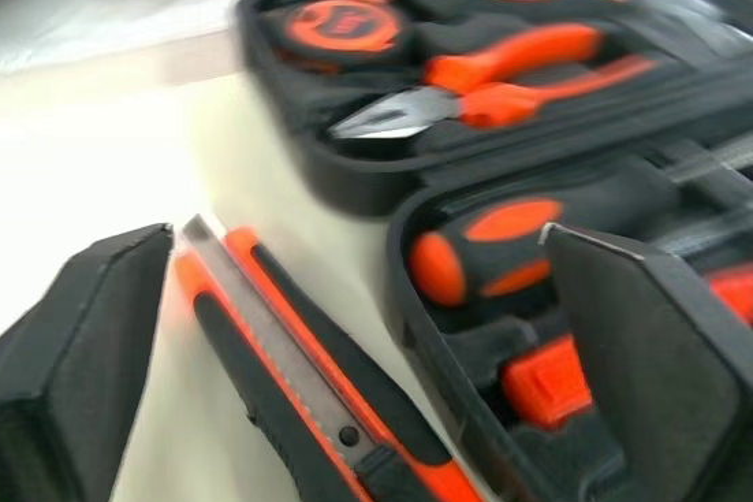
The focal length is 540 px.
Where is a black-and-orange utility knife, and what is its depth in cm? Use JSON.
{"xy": [360, 452], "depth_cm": 12.6}
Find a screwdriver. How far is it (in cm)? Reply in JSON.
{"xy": [487, 253], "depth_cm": 15.2}
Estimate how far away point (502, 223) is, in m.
0.160
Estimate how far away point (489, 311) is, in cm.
15.0
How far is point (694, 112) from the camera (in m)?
0.204
